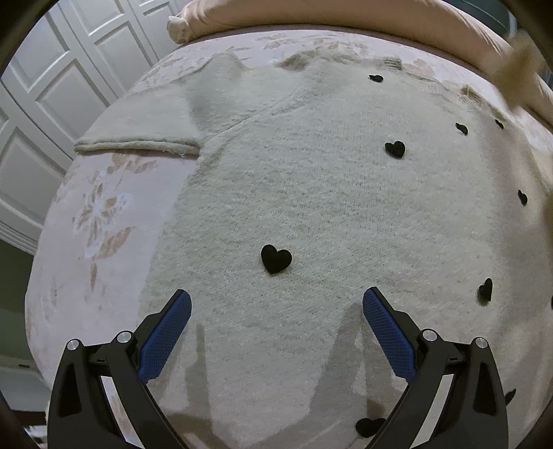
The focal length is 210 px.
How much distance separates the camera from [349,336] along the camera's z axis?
0.112 metres

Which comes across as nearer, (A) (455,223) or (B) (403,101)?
(A) (455,223)

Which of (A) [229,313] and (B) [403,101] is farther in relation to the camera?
(B) [403,101]

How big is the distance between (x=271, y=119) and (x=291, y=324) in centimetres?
17.7

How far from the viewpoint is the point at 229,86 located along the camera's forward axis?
0.700 ft

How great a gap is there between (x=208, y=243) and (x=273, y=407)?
121 mm

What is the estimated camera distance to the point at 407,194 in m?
0.141

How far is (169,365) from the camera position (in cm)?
11.6

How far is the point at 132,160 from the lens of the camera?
210mm

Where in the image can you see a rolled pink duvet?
[311,13]

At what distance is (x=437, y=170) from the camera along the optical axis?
0.146 m

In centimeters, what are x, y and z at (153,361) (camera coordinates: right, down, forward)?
(-4.9, 5.1, 6.2)

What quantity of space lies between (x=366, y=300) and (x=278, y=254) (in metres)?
0.062

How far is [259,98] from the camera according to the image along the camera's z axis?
20.3cm

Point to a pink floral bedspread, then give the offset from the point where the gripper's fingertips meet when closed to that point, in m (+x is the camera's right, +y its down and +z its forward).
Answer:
(100, 221), offset (-0.202, -0.047, 0.052)

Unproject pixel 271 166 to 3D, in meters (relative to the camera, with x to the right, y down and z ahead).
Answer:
(-0.004, -0.051, 0.164)

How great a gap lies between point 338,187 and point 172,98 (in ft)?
0.897

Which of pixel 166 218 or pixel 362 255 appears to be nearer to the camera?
pixel 362 255

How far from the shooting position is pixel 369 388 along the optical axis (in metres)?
0.096
